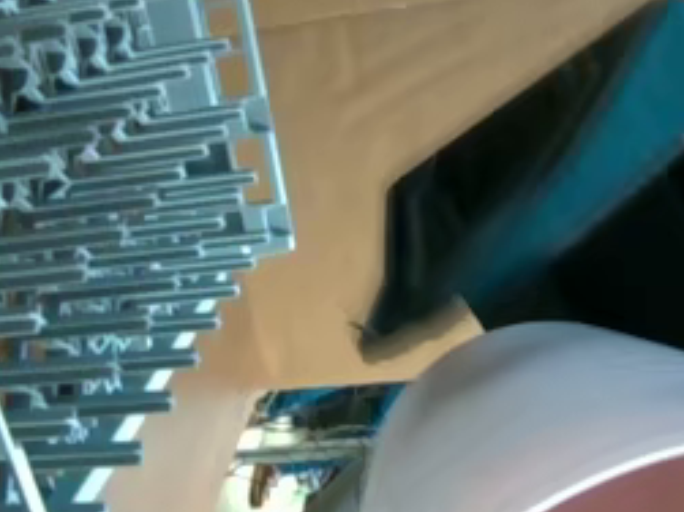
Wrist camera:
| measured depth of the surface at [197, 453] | 79.5cm. |
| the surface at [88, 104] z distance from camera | 58.7cm. |
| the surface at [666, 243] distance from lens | 16.2cm. |
